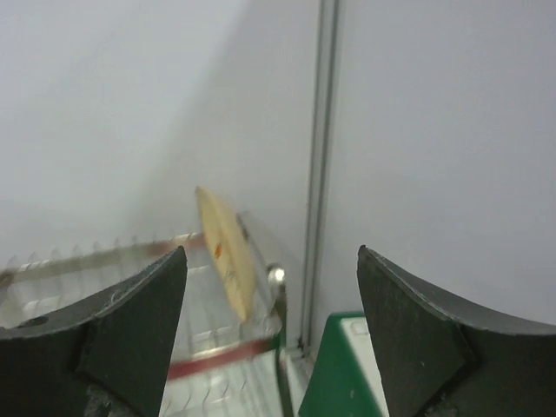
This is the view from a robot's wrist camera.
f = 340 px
<question>would 10 in of forward travel leave the gripper short of the tan bird plate seen at <224, 241>
True or false?</question>
<answer>False</answer>
<question>how much to nudge the hand left or right for the tan bird plate seen at <224, 241>
Measure in inches. No need to be exact.</question>
<answer>Should be 3 in left.</answer>
